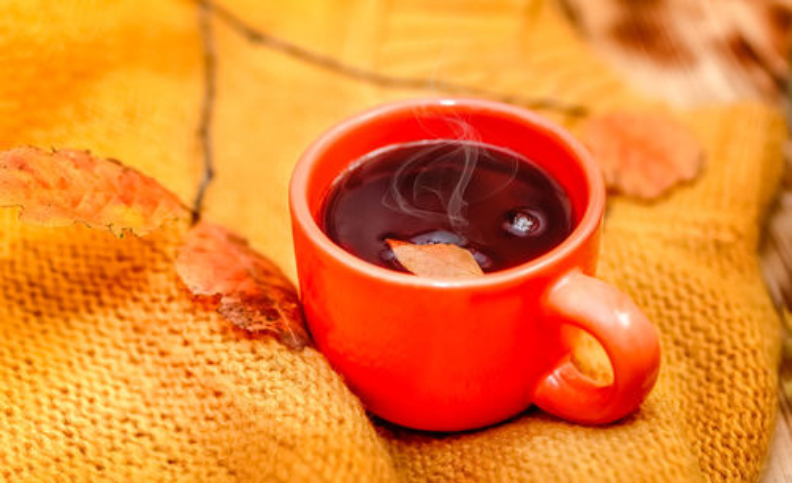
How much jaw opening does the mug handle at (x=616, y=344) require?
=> roughly 3.1cm
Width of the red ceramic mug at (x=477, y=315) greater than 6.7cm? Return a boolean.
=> True
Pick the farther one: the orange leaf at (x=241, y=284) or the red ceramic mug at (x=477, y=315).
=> Looks like the orange leaf.
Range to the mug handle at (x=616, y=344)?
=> 32.7cm, roughly.
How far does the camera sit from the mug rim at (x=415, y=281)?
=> The camera is 32.8cm from the mug rim at (x=415, y=281).
